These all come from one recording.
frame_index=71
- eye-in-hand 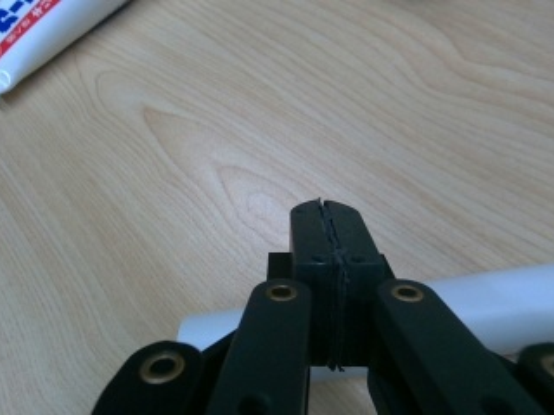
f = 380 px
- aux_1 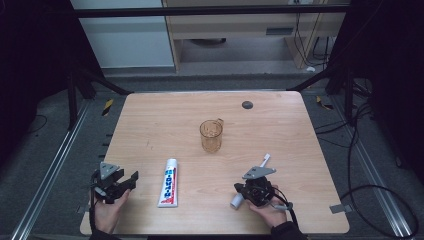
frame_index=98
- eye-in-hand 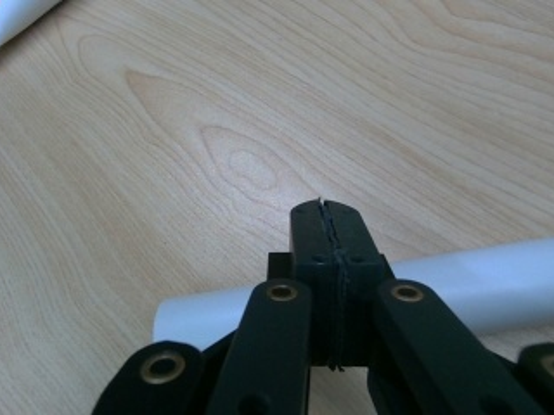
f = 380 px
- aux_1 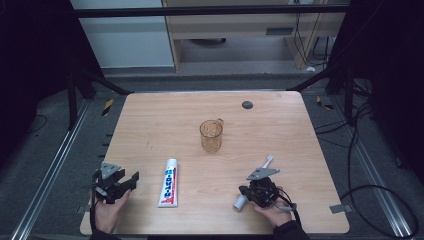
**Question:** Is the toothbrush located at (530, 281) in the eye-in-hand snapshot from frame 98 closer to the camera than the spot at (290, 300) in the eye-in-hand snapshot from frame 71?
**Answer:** no

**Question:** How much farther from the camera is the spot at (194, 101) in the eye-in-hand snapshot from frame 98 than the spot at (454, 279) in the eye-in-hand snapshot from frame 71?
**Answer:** 7.0 cm

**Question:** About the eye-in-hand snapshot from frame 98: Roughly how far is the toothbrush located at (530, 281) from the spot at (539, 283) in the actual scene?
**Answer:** 1.4 cm

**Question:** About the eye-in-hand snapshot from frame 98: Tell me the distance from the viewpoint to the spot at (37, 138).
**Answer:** 17.9 cm

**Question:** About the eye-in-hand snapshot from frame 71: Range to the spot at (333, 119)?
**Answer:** 17.1 cm

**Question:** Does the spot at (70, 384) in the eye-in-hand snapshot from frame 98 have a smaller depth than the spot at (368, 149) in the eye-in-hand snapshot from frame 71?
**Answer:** yes

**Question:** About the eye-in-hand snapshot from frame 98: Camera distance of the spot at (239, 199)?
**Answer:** 14.9 cm

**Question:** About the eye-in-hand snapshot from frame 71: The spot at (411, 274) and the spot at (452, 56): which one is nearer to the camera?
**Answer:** the spot at (411, 274)

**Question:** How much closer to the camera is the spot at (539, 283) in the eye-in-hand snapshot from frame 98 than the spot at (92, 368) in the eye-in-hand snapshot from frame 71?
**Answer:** 3.3 cm

